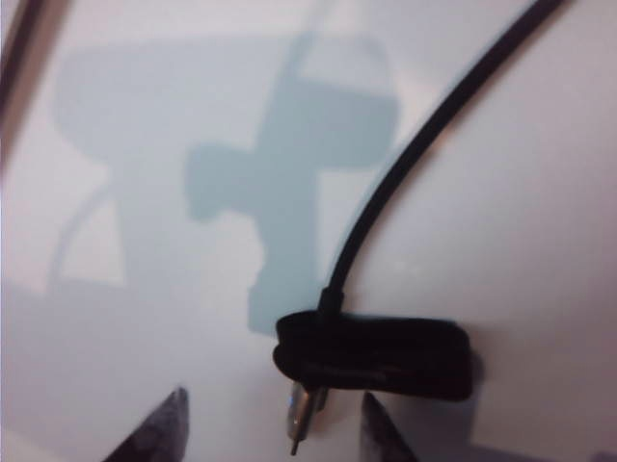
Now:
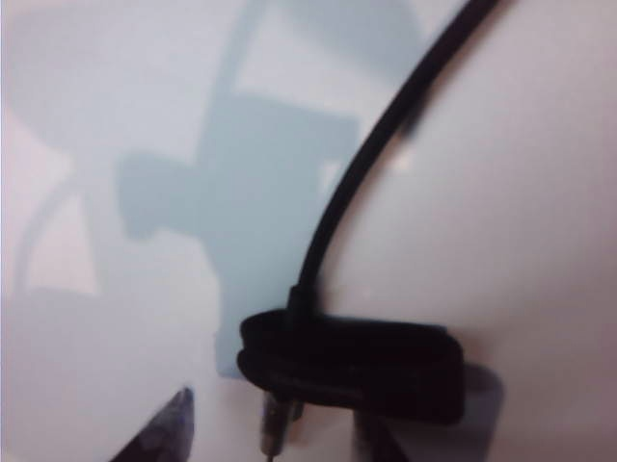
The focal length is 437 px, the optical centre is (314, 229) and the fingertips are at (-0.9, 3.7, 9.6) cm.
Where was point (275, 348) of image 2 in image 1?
[307, 340]
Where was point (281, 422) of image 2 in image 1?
[307, 410]
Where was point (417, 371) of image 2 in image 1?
[429, 356]
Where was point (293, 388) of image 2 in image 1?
[323, 375]
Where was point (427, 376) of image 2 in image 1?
[437, 361]
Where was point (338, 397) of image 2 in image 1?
[363, 382]
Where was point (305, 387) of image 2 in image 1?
[335, 373]
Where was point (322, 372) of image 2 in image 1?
[347, 361]
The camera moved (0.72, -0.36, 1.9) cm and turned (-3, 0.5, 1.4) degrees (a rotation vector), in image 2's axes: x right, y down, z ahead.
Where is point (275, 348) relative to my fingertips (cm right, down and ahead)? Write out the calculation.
Match in image 1: (307, 340)
Lens distortion: small
Corrected for the turn = (307, 340) rotated by (3, -0.5, -1.4) degrees = (306, 316)
Shift in y = 316 − 348 = -32 px
Pixels from centre = 316 − 229 = 87 px
Depth = (focal length × move down − pixels from centre × move ahead) ÷ shift = (437 × (-0.36) − 87 × 1.9) ÷ (-32) = (-157.32 − 165.3) ÷ (-32) = -322.62 ÷ (-32) = 10.1 cm
Right of the camera = (x − centre x) × depth ÷ focal length = (275 − 314) × 10.1 ÷ 437 = -0.9 cm
Down from the camera = (y − centre y) × depth ÷ focal length = (348 − 229) × 10.1 ÷ 437 = 2.8 cm
From the fingertips = (right, down, depth) − fingertips = (-0.9, 2.8, 10.1) − (-0.9, 3.7, 9.6) = (0.0, -0.9, 0.5) cm
Between the fingers? maybe
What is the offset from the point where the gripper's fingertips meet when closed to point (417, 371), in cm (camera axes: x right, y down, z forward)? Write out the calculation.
Match in image 1: (429, 356)
Lens distortion: small
Corrected for the turn = (429, 356) rotated by (3, -0.5, -1.4) degrees = (426, 329)
Shift in y = 329 − 371 = -42 px
Pixels from centre = 329 − 229 = 100 px
Depth = (focal length × move down − pixels from centre × move ahead) ÷ shift = (437 × (-0.36) − 100 × 1.9) ÷ (-42) = (-157.32 − 190) ÷ (-42) = -347.32 ÷ (-42) = 8.3 cm
Right of the camera = (x − centre x) × depth ÷ focal length = (417 − 314) × 8.3 ÷ 437 = 2.0 cm
Down from the camera = (y − centre y) × depth ÷ focal length = (371 − 229) × 8.3 ÷ 437 = 2.7 cm
From the fingertips = (right, down, depth) − fingertips = (2.0, 2.7, 8.3) − (-0.9, 3.7, 9.6) = (2.9, -1.0, -1.3) cm
Between the fingers? maybe
